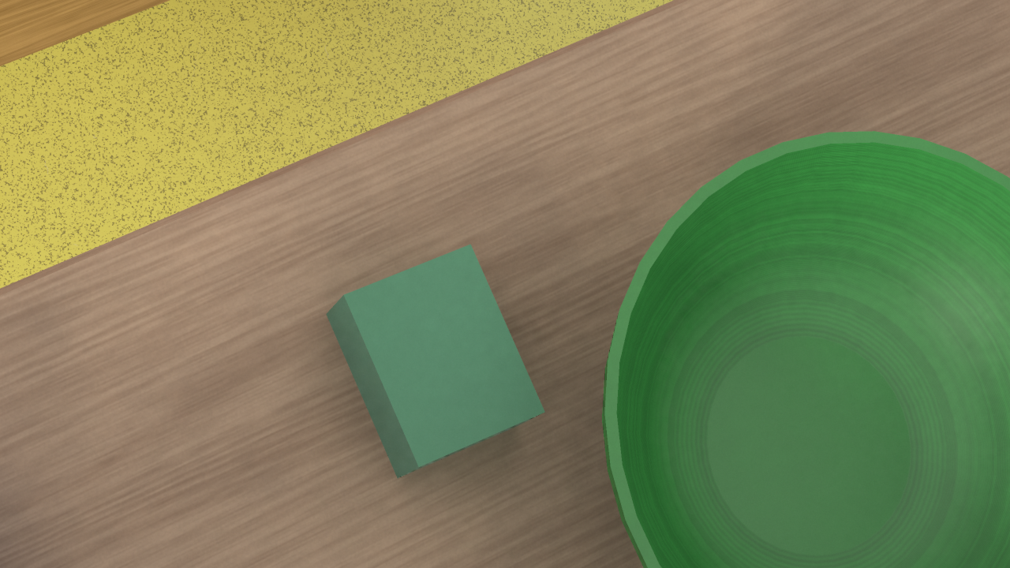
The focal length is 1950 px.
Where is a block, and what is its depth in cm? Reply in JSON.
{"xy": [433, 360], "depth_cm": 48.3}
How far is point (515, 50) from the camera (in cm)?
150.1
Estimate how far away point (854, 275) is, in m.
0.533
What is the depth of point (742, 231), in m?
0.513
